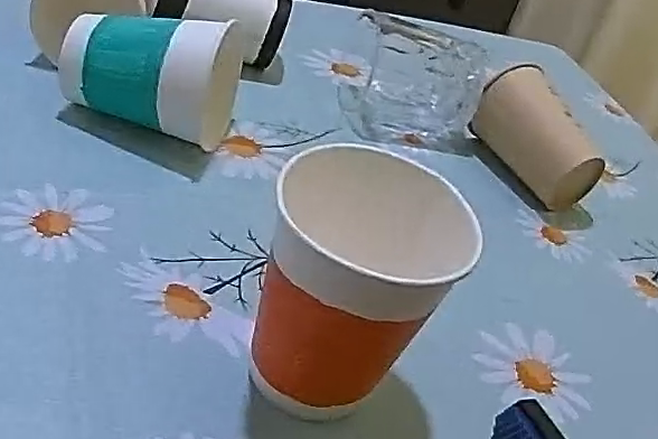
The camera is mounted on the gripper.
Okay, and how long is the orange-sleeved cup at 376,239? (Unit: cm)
10.1
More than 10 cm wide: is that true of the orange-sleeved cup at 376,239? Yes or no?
No.
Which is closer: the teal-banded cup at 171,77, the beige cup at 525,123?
teal-banded cup
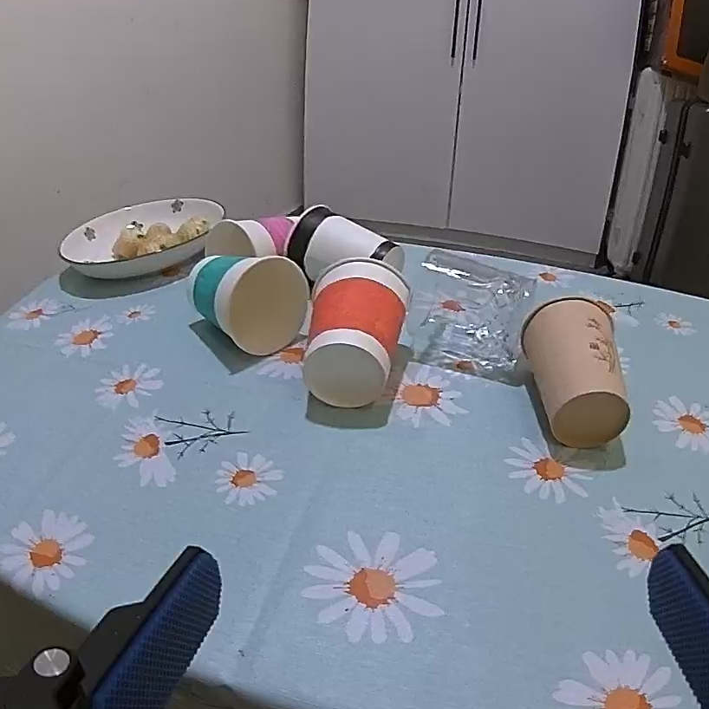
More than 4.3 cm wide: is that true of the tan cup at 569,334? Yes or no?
Yes.
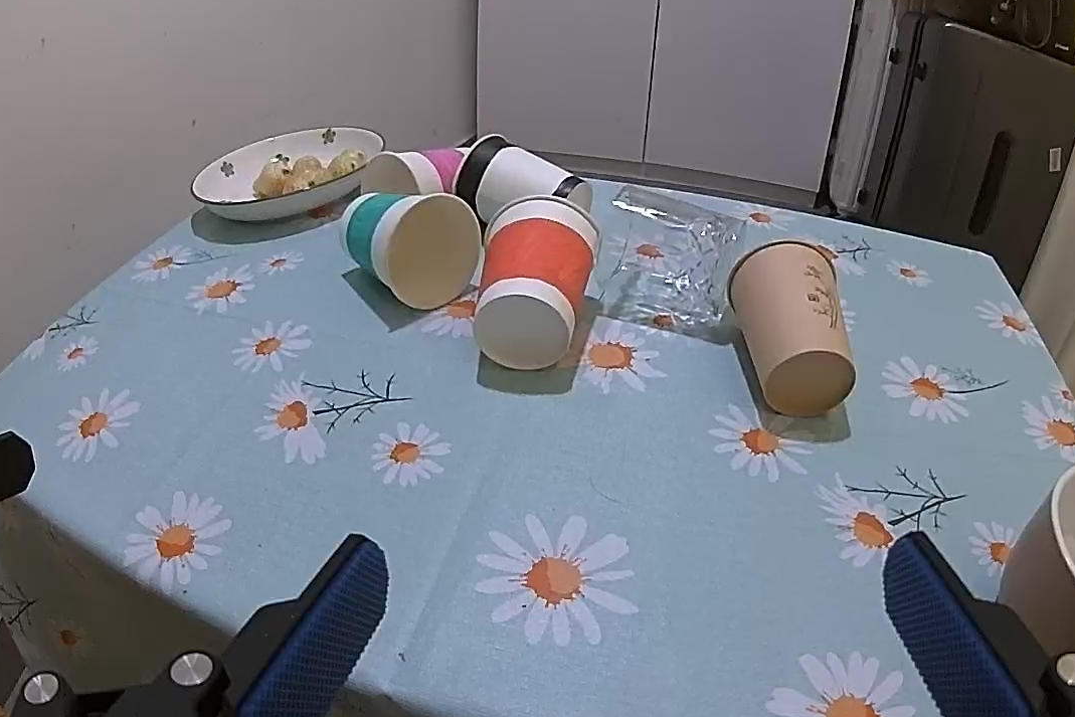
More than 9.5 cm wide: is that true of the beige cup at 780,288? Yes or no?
No.
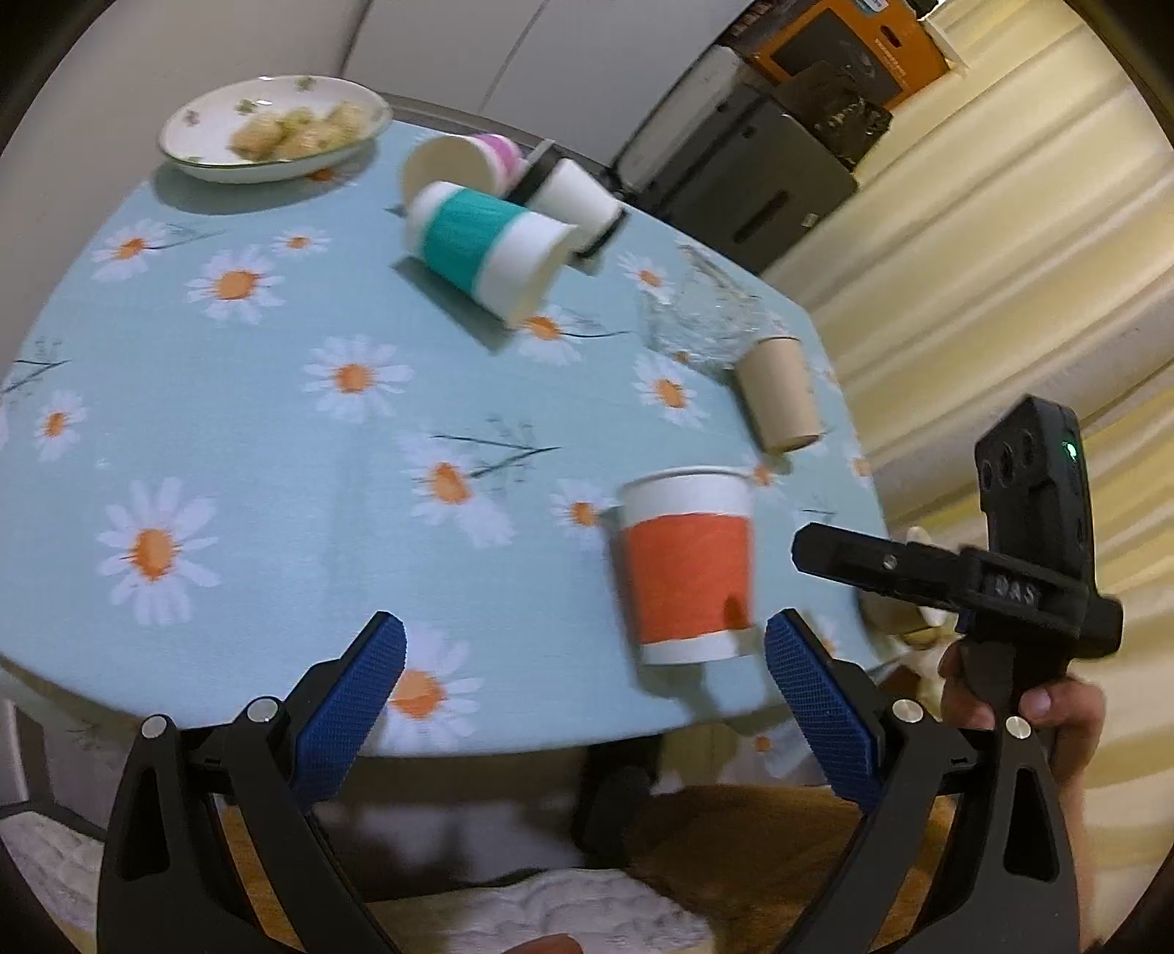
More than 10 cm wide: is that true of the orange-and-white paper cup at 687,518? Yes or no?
No.
